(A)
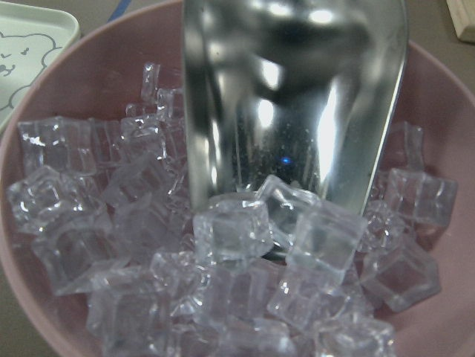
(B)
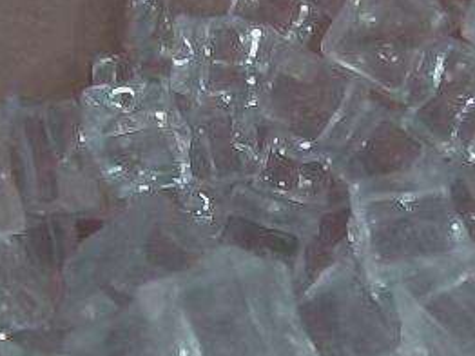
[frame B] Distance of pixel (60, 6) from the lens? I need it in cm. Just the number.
19.7

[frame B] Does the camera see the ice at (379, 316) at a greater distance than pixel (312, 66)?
No.

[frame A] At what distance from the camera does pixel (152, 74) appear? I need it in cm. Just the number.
19.6

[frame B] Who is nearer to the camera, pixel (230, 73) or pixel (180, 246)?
pixel (180, 246)

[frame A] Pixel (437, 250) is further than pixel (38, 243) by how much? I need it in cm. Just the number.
3.7

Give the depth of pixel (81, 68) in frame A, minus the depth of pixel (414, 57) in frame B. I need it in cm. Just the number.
-4.1

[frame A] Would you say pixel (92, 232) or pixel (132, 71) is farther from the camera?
pixel (132, 71)

